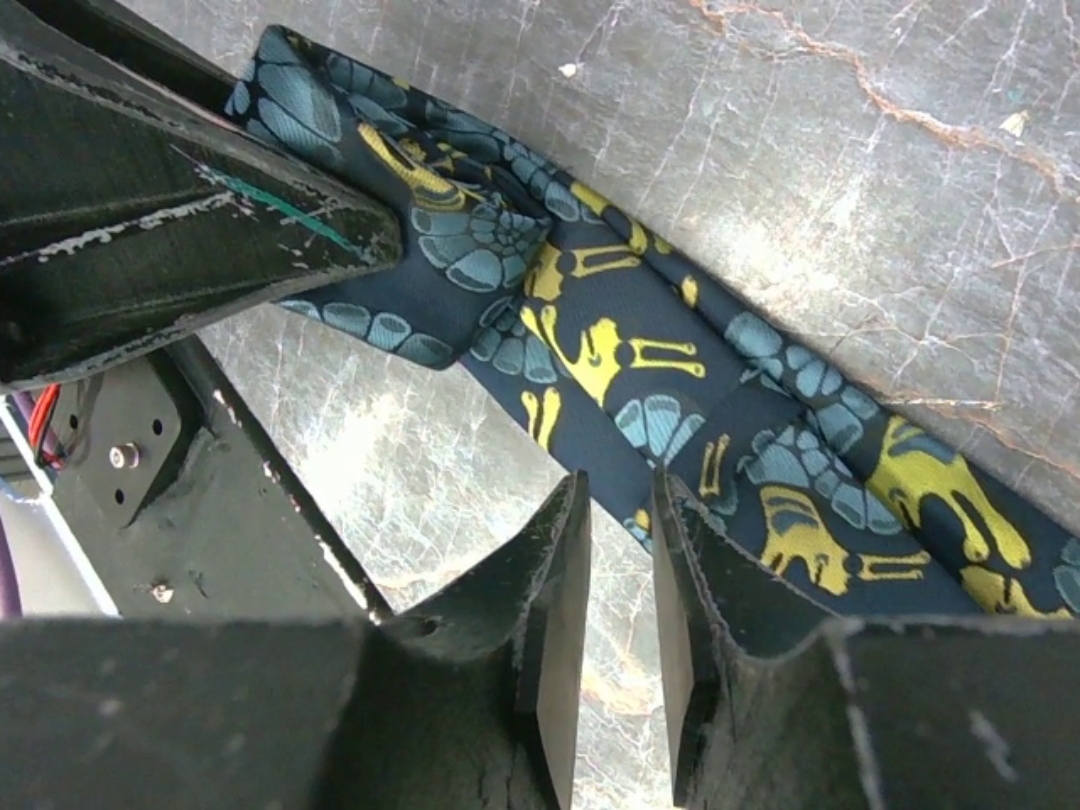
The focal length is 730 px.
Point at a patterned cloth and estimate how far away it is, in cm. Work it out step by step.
Pixel: (539, 294)
Edge pixels: (605, 506), (740, 302)
Span in the image = √((740 - 605)² + (506 - 302)²) = 245 px
True span ≈ 6.1 cm
Distance from the camera = focal length × true span / span in the image = 730 × 6.1 / 245 = 18.2 cm
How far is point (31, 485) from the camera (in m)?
0.323
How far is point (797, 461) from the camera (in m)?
0.159
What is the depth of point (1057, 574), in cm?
14.1
